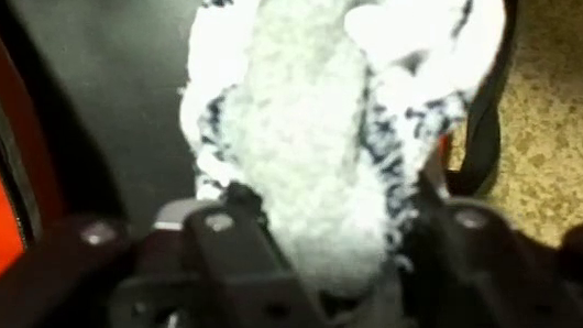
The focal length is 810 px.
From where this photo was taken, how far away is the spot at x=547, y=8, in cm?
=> Roughly 53.5 cm.
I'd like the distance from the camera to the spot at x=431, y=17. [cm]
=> Roughly 14.4 cm.
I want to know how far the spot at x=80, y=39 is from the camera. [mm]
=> Roughly 566 mm.
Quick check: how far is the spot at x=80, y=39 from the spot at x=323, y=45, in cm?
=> Roughly 45.6 cm.
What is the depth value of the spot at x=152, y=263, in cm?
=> Roughly 12.3 cm.
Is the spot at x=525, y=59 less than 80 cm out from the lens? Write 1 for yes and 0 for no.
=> 1
